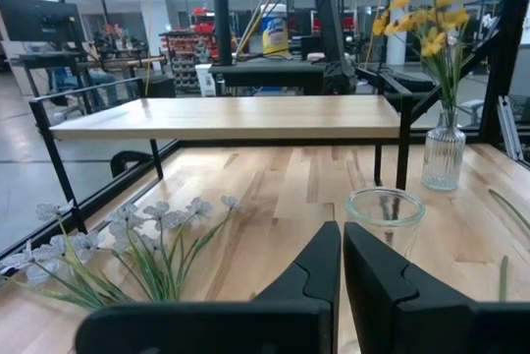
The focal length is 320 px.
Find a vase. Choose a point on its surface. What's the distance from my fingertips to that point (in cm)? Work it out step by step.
Where the fingertips would meet: at (342, 235), depth ≈ 11.0 cm
Vase: at (444, 138), depth ≈ 51.9 cm
Ahead = object depth - fingertip depth = 51.9 - 11.0 = 40.9 cm
Right of the fingertips ≈ 20.5 cm
Down from the fingertips ≈ -8.8 cm
Straight-line distance = sqrt(ahead^2 + right^2 + down^2) = sqrt(40.9^2 + 20.5^2 + (-8.8)^2) = 46.6 cm
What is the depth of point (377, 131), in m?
0.455
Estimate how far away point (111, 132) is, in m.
0.471
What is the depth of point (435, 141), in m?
0.526
